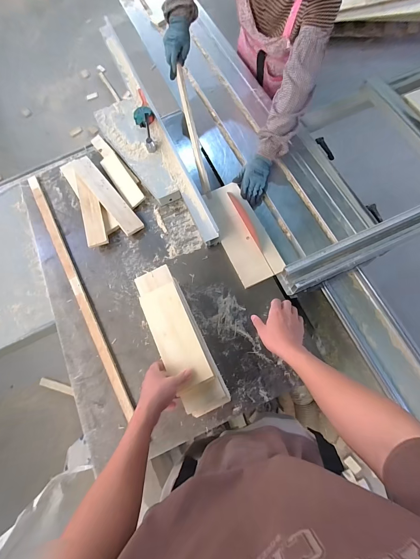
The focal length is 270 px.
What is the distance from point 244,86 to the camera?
99.2cm

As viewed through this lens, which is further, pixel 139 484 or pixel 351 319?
pixel 351 319

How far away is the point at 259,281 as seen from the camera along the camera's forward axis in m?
0.764

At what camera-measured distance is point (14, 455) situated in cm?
108.4

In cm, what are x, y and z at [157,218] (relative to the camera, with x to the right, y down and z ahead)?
(-16.7, -19.6, 85.1)

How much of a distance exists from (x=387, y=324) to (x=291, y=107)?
2.282 feet

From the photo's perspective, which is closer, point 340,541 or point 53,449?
point 340,541

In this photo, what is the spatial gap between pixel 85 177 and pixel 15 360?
34.55 inches

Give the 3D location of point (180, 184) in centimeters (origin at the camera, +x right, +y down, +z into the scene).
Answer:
(-9.0, -29.5, 82.2)

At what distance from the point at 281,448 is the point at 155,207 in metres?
0.729

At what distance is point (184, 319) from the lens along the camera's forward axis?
0.589m

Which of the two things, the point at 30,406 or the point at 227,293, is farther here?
the point at 30,406

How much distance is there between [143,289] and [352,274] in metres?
0.656

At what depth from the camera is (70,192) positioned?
0.877 m

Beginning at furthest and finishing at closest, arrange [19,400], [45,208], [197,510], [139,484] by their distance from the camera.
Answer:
[19,400] > [45,208] > [139,484] > [197,510]

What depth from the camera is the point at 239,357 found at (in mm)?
702

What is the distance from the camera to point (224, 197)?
836 millimetres

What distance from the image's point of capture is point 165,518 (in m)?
0.320

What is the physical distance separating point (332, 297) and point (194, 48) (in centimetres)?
105.9

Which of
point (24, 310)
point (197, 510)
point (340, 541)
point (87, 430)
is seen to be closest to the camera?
point (340, 541)

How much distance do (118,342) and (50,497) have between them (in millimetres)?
404

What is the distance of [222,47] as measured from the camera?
1.034 meters

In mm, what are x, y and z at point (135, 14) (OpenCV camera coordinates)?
(-304, -1089, 1092)
